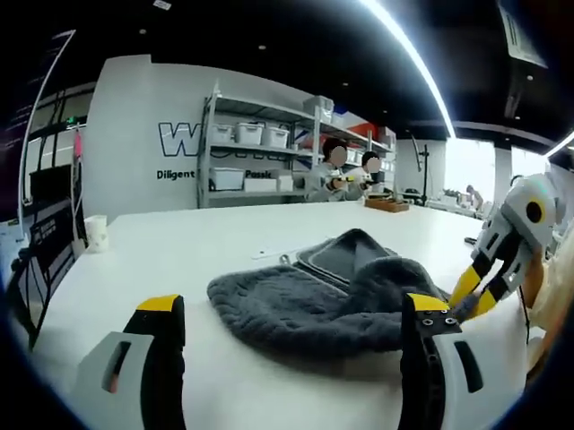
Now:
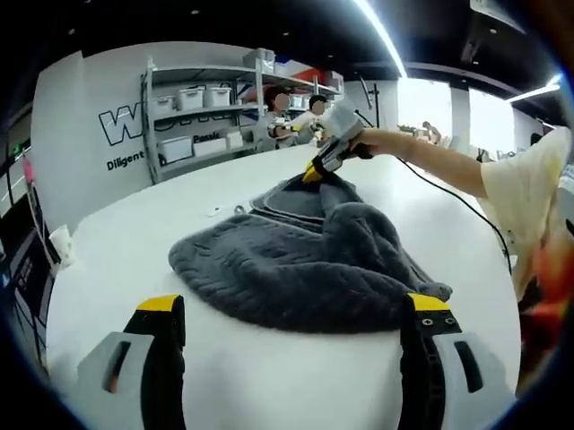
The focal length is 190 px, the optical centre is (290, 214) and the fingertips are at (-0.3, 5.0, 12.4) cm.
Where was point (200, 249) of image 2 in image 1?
[240, 288]
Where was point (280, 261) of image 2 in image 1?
[316, 317]
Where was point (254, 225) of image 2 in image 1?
[297, 278]
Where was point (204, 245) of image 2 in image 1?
[244, 285]
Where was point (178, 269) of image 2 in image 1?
[215, 301]
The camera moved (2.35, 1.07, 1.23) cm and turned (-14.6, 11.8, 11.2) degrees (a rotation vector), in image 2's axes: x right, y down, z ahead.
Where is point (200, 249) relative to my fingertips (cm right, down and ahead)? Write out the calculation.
In image 1: (240, 288)
Lens distortion: too large to triangulate
Estimated depth ≈ 23.4 cm
Right of the camera ≈ -12.2 cm
Down from the camera ≈ 4.8 cm
Offset = (right, down, depth) - fingertips = (-12.2, 4.8, 23.4) - (-0.3, 5.0, 12.4) = (-11.9, -0.2, 11.0) cm
Between the fingers? no
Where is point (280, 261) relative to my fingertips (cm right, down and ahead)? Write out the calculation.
In image 1: (316, 317)
Lens distortion: too large to triangulate
Estimated depth ≈ 21.8 cm
Right of the camera = (x - centre x) × depth / focal length = (280 - 290) × 21.8 / 190 = -1.1 cm
Down from the camera = (y - centre y) × depth / focal length = (261 - 214) × 21.8 / 190 = 5.4 cm
Offset = (right, down, depth) - fingertips = (-1.1, 5.4, 21.8) - (-0.3, 5.0, 12.4) = (-0.8, 0.4, 9.4) cm
Between the fingers? no
